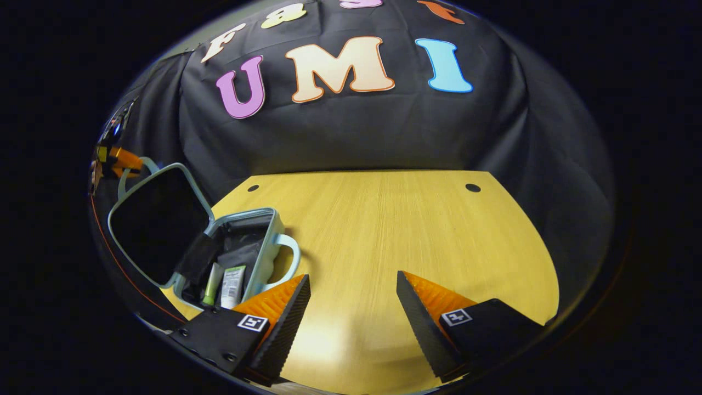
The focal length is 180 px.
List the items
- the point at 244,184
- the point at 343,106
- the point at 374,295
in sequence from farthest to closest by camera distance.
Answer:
the point at 244,184 → the point at 343,106 → the point at 374,295

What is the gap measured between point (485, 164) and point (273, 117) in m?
0.893

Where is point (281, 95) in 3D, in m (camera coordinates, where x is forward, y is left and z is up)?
(0.508, 0.264, 0.458)

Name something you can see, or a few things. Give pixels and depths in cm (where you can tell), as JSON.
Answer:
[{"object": "pale blue suitcase", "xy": [267, 243], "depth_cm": 31.0}, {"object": "green tube", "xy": [211, 284]}, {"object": "yellow wooden table", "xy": [395, 230], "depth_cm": 39.7}]

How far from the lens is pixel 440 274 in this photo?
275mm

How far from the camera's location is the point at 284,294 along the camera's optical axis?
0.346 feet

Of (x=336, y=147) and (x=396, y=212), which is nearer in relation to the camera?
(x=396, y=212)

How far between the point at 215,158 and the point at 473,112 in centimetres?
119.1

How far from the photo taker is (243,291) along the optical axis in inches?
10.39

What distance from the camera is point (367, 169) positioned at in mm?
680

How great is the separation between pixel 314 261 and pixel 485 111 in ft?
2.614

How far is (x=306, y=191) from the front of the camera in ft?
1.959

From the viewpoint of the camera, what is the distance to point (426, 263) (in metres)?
0.304

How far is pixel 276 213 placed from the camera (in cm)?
37.9

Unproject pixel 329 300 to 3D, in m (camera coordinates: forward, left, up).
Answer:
(0.267, 0.040, -0.196)

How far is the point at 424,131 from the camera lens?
54.5 cm

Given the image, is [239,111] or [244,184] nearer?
[239,111]

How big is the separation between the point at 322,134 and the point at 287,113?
17.1 cm
